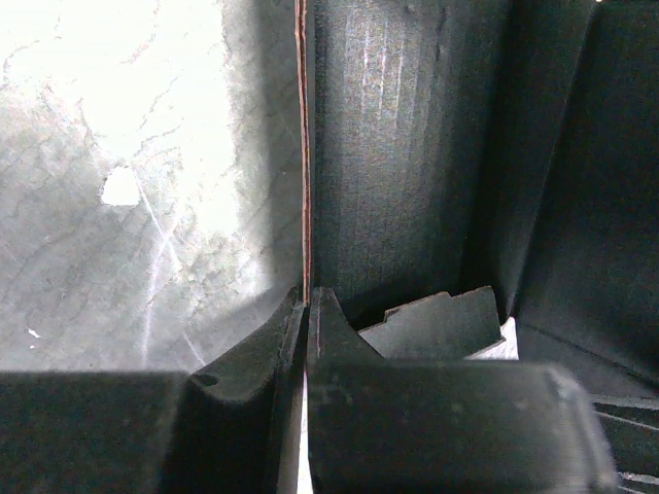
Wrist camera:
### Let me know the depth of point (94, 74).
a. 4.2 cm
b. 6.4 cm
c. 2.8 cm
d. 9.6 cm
d

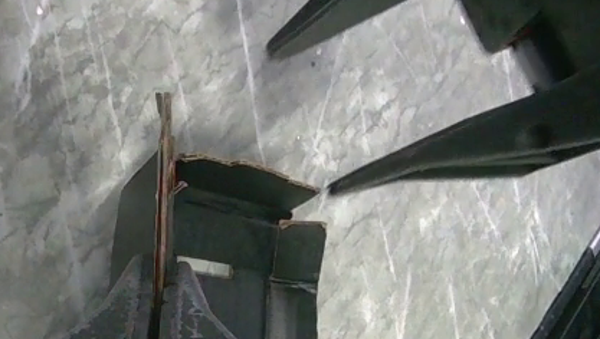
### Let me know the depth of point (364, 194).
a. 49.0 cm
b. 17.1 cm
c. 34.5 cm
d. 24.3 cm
c

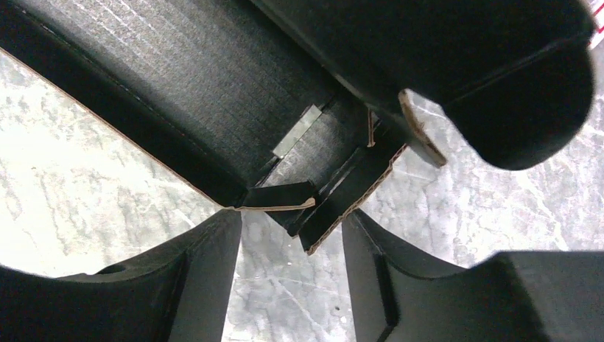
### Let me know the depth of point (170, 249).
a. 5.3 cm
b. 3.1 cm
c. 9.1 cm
c

